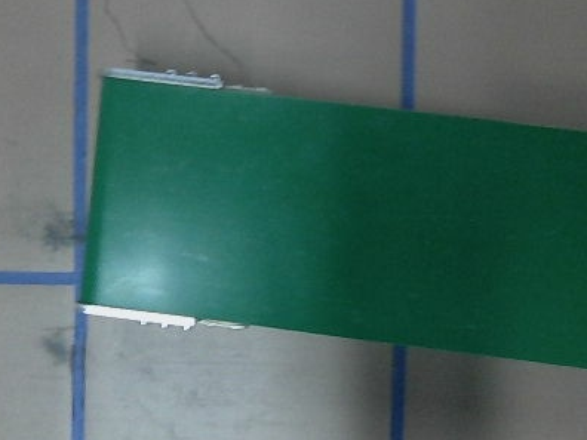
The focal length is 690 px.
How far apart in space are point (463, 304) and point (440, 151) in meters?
0.098

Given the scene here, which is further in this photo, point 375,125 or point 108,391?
point 108,391

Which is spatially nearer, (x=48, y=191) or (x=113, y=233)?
(x=113, y=233)

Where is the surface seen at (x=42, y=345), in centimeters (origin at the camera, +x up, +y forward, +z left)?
(-9.7, 51.1, 19.2)

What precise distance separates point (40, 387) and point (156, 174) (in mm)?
203

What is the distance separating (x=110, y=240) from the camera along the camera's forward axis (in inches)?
17.29

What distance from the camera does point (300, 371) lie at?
51.2 centimetres

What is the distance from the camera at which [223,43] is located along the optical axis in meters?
0.513

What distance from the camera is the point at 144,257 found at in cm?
44.0

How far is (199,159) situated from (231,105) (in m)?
0.040

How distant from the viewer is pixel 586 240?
44.5 centimetres

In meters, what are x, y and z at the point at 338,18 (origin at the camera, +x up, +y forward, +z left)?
(0.148, 0.514, -0.033)

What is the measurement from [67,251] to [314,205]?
200mm

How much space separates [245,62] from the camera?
51.3cm

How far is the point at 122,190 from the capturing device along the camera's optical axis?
440 millimetres

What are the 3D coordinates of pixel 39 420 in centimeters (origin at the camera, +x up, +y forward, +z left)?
(-15.4, 51.1, 19.6)

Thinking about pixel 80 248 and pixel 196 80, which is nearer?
pixel 196 80

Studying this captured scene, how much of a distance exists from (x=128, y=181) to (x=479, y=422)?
31.1 cm

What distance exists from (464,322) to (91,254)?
0.801ft

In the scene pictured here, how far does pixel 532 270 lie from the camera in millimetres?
444

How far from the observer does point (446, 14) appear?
0.514m
